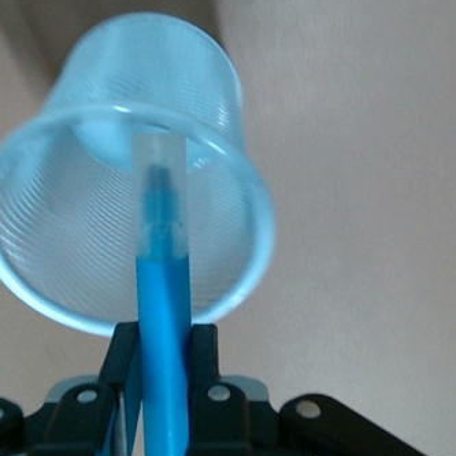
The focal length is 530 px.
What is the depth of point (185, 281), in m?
0.146
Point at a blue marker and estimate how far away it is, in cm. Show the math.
Pixel: (162, 322)
Endpoints: (137, 307), (190, 305)
Size in the image = sqrt((190 - 137)**2 + (307 - 305)**2) = 53 px
True size ~ 1.5 cm
Distance = focal length * true size / size in the image = 530 * 1.5 / 53 = 15.0 cm
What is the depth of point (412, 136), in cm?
25.2
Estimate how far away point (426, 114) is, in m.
0.245
